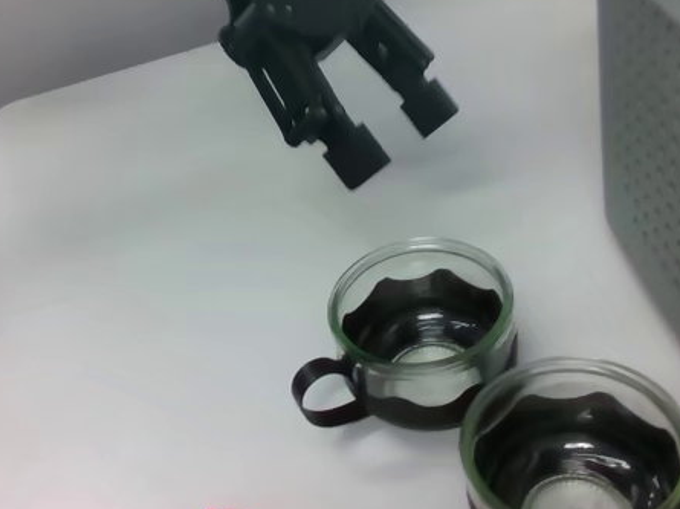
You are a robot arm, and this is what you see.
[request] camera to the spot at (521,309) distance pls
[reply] 42.0 centimeters
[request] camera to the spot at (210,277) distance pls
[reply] 47.5 centimeters
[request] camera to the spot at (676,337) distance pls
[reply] 39.2 centimeters
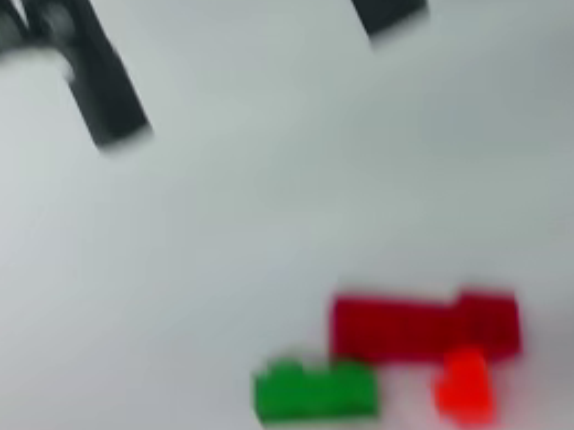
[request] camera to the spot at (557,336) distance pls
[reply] 34.6 centimeters
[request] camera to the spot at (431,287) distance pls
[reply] 35.6 centimeters
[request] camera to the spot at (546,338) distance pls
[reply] 34.6 centimeters
